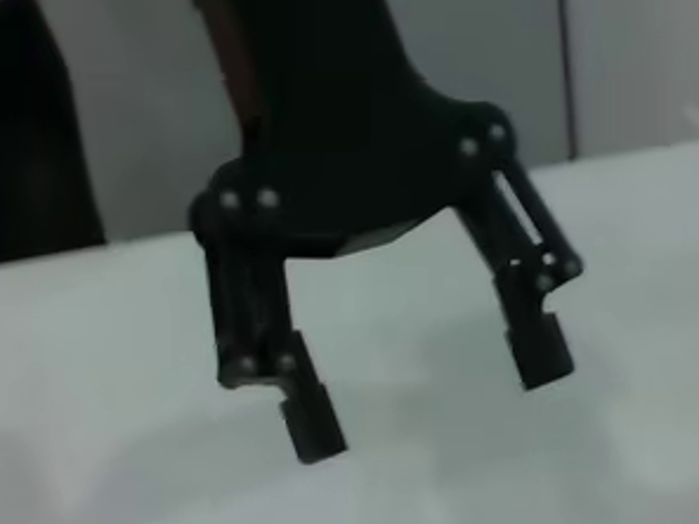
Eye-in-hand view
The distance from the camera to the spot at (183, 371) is 0.648 m.
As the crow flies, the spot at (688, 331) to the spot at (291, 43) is 0.328 m.
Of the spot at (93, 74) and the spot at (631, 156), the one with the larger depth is the spot at (93, 74).
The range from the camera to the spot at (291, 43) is 0.359 m.
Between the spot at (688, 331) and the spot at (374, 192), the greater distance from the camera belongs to the spot at (688, 331).
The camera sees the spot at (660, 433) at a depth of 0.561 m.
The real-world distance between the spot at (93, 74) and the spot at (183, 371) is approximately 1.143 m.
